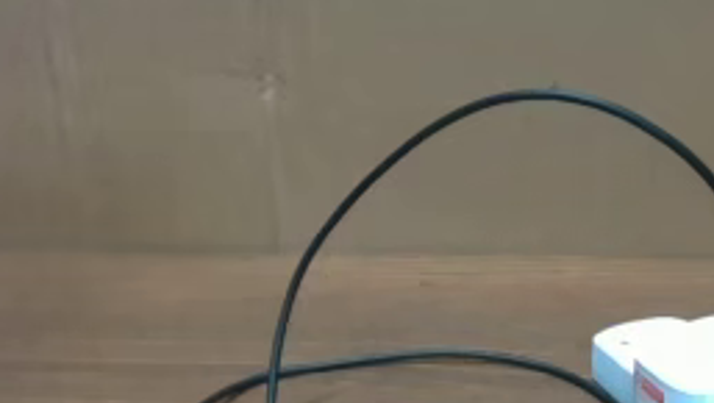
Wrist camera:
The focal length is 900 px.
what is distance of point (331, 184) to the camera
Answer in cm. 64.0
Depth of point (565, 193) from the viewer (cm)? 61.1
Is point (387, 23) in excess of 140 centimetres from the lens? No.
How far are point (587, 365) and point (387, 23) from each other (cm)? 25.8
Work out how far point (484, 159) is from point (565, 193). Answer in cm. 6.0
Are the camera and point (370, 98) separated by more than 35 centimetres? Yes.
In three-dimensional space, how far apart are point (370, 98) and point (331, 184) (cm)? 6.8
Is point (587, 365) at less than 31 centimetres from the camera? No.
